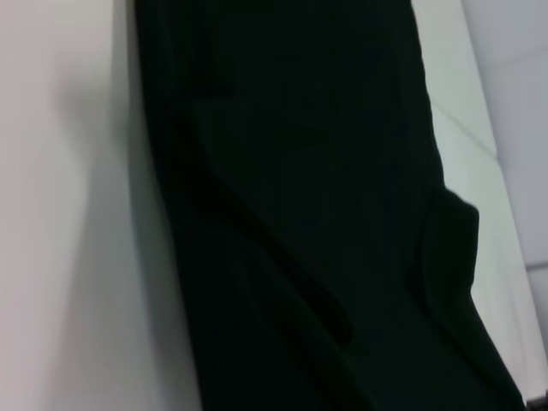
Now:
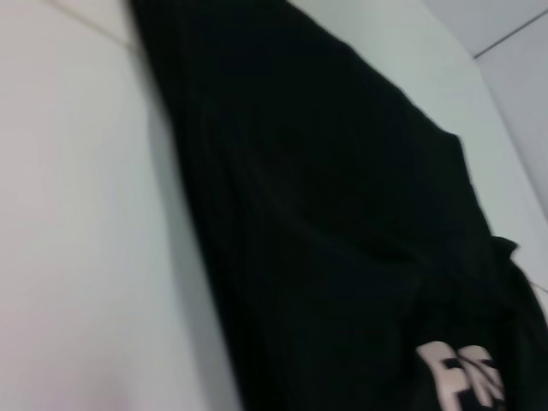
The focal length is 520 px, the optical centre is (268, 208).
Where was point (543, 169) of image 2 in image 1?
[484, 23]
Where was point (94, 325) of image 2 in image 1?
[87, 44]
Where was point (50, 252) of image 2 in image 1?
out of view
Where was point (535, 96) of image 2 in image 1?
out of view
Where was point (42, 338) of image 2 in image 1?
[45, 41]
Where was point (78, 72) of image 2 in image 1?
out of view
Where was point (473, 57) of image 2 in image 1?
out of view
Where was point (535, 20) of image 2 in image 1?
out of view
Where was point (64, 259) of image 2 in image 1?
out of view
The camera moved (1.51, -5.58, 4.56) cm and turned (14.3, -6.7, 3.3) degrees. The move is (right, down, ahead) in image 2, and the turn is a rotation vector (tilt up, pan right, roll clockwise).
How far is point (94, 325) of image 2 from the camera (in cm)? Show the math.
Same point in image 1: (87, 44)
Lens distortion: small
Without the rotation = (87, 44) rotated by (-14.3, 6.7, -3.3) degrees = (154, 190)
Shift in y = 190 - 325 = -135 px
Pixels from centre = 190 - 208 = -18 px
Depth = (focal length · move down - pixels from centre · move ahead) / shift = (520 · (-5.58) - (-18) · 4.56) / (-135) = (-2901.6 - (-82.08)) / (-135) = -2819.52 / (-135) = 20.9 cm
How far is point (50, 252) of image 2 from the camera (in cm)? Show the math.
Same point in image 1: out of view, so can't triangulate
Estimated depth ≈ 21.2 cm
